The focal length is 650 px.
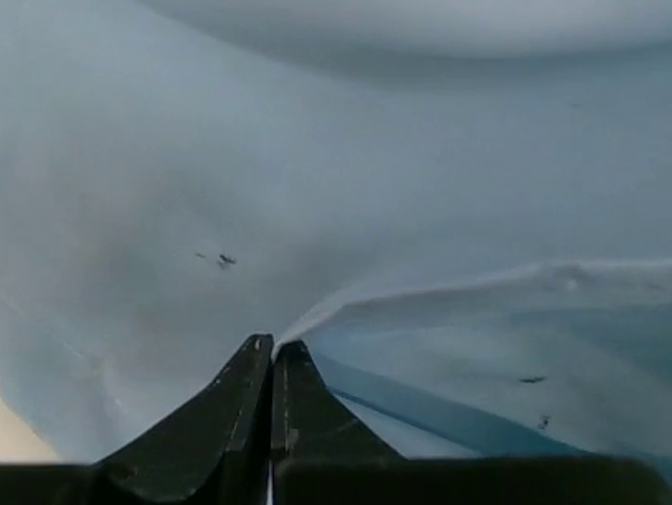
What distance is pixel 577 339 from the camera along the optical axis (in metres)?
0.18

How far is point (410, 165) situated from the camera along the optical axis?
0.618 feet

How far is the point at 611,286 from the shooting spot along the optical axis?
0.590 feet

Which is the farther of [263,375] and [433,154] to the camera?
[433,154]

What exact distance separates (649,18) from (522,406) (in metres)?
0.11

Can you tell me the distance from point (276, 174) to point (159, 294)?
5.2 cm

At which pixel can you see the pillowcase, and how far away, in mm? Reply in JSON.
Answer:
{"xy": [179, 155], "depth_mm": 192}

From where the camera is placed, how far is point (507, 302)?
0.599 ft

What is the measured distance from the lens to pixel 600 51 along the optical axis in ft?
0.61

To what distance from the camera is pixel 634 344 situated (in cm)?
18.1

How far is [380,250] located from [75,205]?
0.10m

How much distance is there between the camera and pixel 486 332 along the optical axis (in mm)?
183

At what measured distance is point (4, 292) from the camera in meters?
0.20

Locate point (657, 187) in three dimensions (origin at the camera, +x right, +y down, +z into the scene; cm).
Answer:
(8.8, -1.8, 18.3)

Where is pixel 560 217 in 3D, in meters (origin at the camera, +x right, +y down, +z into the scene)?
(0.063, -0.010, 0.185)

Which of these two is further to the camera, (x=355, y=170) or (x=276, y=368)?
(x=355, y=170)

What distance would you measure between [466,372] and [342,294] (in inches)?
1.62

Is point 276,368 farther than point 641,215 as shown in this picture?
No
